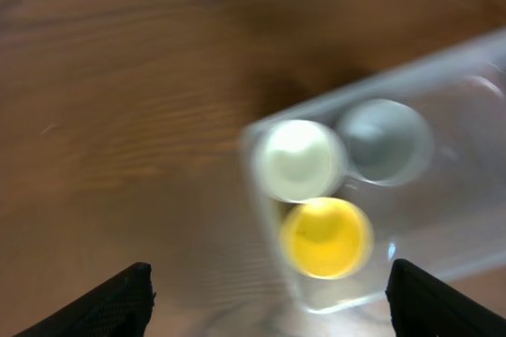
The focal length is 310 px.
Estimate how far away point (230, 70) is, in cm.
38.0
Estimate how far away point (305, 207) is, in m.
0.29
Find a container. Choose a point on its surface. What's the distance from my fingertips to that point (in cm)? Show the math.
Where the fingertips would meet: at (260, 276), depth ~ 9.5 cm
Container: at (466, 218), depth ~ 36.0 cm
Ahead = object depth - fingertip depth = 36.0 - 9.5 = 26.5 cm
Right of the fingertips ~ 24.2 cm
Down from the fingertips ~ 2.5 cm
Total distance = sqrt(ahead**2 + right**2 + down**2) = sqrt(26.5**2 + 24.2**2 + 2.5**2) = 36.0 cm
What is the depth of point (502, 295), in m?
0.36
